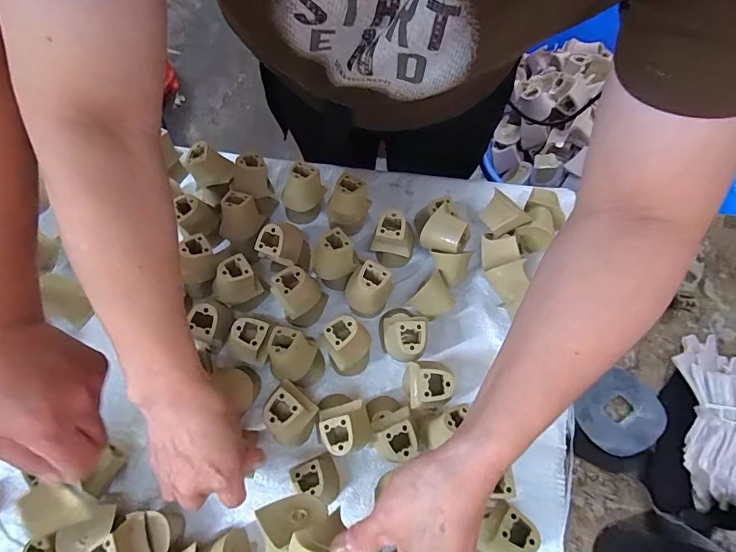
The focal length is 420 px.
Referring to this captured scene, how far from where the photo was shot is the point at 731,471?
0.359 metres

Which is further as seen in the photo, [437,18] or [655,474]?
[655,474]

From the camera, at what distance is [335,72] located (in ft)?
1.126

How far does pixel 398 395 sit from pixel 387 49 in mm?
321

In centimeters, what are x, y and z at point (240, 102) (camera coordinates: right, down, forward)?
(-42.2, -57.4, 139.1)

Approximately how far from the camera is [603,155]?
26.5 cm

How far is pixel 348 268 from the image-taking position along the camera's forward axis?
447 mm

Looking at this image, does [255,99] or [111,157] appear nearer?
[111,157]

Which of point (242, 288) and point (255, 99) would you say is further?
point (255, 99)

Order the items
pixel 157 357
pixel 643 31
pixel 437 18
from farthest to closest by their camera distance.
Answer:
pixel 157 357, pixel 437 18, pixel 643 31

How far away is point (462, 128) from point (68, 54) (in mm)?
479

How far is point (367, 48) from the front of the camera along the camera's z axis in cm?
29.9

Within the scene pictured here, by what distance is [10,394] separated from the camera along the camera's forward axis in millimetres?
278

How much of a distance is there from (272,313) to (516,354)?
0.293m

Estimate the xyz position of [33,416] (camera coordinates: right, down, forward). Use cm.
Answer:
(-22.2, 9.3, 27.9)

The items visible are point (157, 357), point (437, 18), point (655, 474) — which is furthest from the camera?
point (655, 474)

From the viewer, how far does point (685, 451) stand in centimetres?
40.0

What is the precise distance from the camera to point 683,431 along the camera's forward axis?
408 mm

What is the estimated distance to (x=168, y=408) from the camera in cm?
30.0

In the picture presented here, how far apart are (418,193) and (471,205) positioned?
0.065 m

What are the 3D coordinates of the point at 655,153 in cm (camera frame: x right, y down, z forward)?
(15.8, -6.7, 23.1)

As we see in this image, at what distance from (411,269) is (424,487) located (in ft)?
0.911

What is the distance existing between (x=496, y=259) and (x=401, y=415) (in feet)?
0.620
